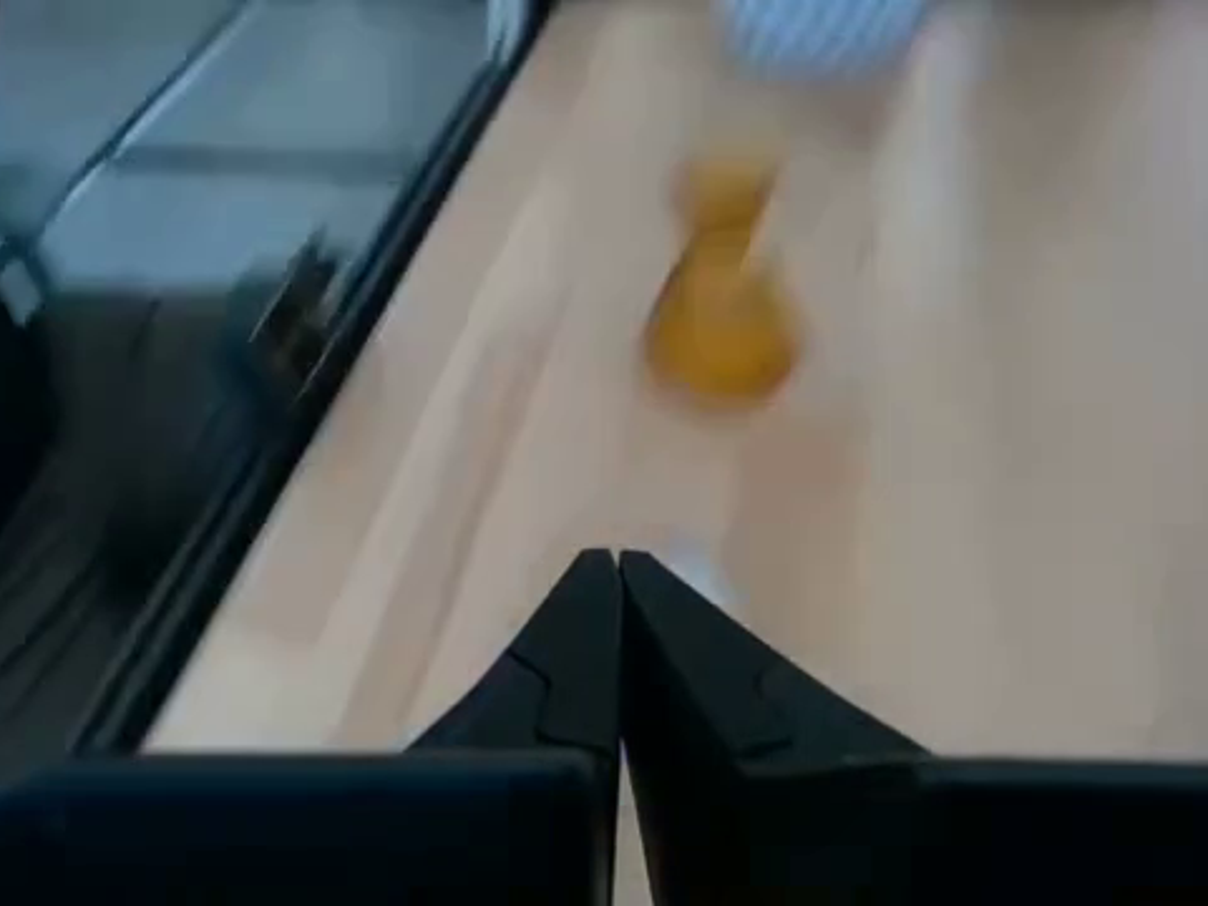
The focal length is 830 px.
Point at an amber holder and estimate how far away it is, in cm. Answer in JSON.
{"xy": [721, 328], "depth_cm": 33.3}
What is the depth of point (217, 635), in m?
0.315
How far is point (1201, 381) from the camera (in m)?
0.324
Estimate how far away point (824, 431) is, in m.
0.335
